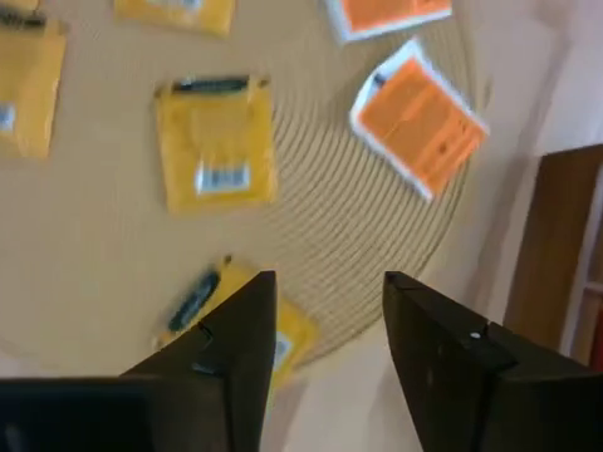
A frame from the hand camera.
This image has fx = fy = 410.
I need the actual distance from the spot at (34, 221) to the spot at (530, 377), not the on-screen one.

The spot at (34, 221) and the spot at (530, 377) sit about 24.4 centimeters from each other.

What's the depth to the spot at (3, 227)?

From the viewpoint of this photo, the spot at (3, 227) is 21.9 centimeters away.

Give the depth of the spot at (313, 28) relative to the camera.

The distance between the lens and the spot at (313, 28) is 24.6 centimeters.

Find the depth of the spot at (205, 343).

The spot at (205, 343) appears at a camera distance of 6.6 centimeters.

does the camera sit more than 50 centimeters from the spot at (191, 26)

No.

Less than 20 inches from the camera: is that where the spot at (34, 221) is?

Yes.

